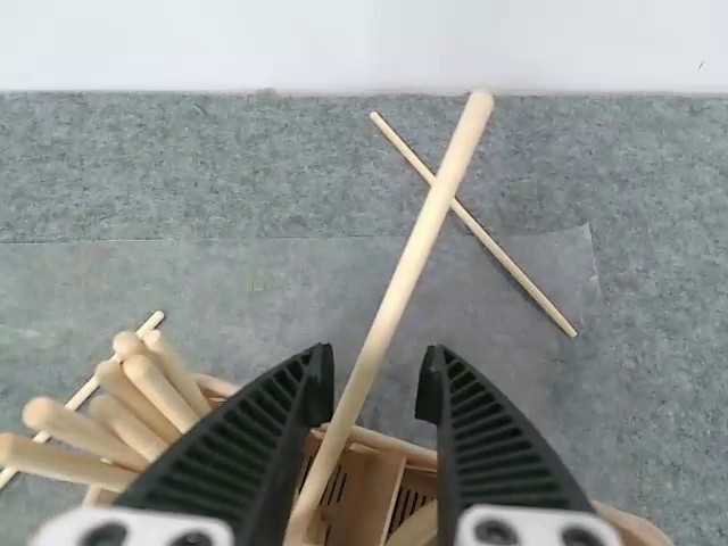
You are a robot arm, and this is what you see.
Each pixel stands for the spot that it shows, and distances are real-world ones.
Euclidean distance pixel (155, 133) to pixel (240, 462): 0.302 metres
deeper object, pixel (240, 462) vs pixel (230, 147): Pixel (230, 147)
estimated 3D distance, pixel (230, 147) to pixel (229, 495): 0.288 metres
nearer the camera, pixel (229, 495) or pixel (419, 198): Pixel (229, 495)
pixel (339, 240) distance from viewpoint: 0.322 metres
